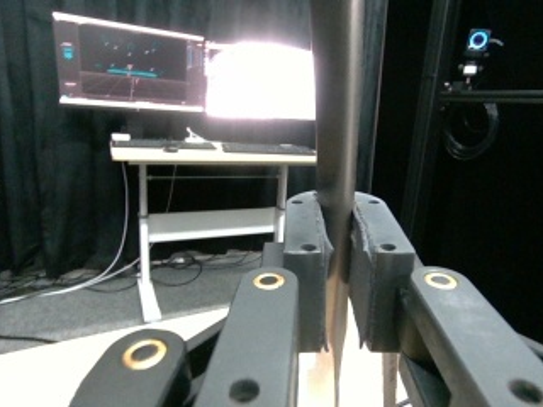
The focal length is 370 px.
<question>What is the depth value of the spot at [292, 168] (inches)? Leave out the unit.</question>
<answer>91.1</answer>
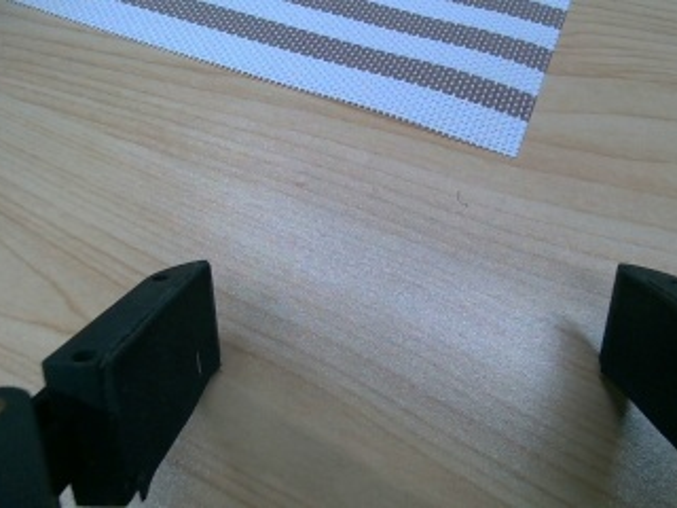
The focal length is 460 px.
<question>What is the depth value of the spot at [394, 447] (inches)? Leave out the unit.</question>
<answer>3.6</answer>
